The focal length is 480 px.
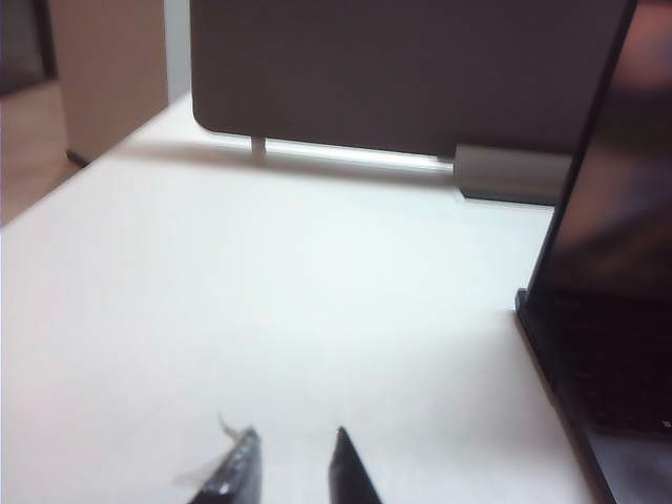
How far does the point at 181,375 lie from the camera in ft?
1.05

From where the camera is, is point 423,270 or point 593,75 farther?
point 593,75

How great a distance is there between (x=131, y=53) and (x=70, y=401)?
1.97 meters

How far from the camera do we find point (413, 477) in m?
0.27

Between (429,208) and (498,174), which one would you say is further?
(498,174)

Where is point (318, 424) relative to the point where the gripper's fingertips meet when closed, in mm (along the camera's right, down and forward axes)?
(-7, 69, 202)

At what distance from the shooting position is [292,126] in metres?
0.74

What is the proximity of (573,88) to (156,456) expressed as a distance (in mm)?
714

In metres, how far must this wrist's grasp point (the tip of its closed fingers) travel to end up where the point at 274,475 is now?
0.19

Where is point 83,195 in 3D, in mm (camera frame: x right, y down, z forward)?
(-300, -66, 549)

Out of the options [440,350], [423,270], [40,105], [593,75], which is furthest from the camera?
[40,105]

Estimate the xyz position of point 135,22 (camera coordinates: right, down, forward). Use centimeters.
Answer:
(-79.7, -88.1, 182.8)

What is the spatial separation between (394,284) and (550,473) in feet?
0.70

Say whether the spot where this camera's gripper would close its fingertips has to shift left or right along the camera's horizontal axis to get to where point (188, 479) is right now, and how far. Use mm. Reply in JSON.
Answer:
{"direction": "left", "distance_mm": 74}

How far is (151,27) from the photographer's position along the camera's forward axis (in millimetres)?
1781

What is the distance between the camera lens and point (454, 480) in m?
0.27

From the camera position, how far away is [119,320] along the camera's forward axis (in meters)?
0.36

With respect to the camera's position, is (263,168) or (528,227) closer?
(528,227)

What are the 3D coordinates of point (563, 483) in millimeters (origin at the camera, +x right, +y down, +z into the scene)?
(127, 134, 278)

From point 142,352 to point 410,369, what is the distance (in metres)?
0.19

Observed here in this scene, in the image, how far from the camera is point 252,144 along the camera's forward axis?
30.53 inches

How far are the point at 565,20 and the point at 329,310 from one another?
0.54m

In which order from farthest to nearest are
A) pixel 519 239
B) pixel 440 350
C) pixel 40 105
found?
pixel 40 105
pixel 519 239
pixel 440 350

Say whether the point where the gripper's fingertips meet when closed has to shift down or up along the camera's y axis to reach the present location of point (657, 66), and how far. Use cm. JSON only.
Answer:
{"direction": "up", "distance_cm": 16.2}

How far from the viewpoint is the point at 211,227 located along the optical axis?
51.8 cm

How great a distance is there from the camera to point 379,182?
27.90 inches

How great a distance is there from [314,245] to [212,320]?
0.16 m
